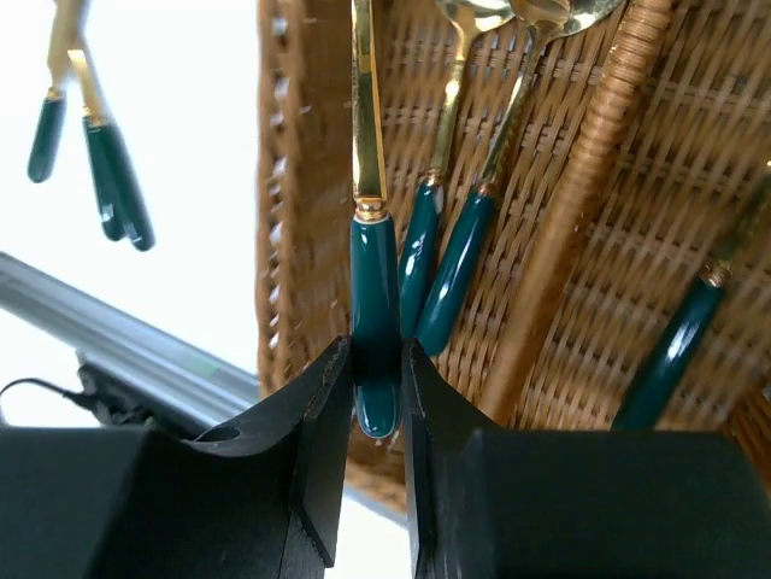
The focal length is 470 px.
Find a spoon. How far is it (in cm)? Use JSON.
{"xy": [549, 21], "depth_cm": 14.9}
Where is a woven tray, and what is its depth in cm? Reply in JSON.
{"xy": [643, 138], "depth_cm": 15.5}
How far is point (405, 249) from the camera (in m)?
0.205
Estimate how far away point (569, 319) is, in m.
0.195
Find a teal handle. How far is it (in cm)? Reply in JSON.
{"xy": [448, 292], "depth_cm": 20.3}
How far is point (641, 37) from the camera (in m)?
0.104
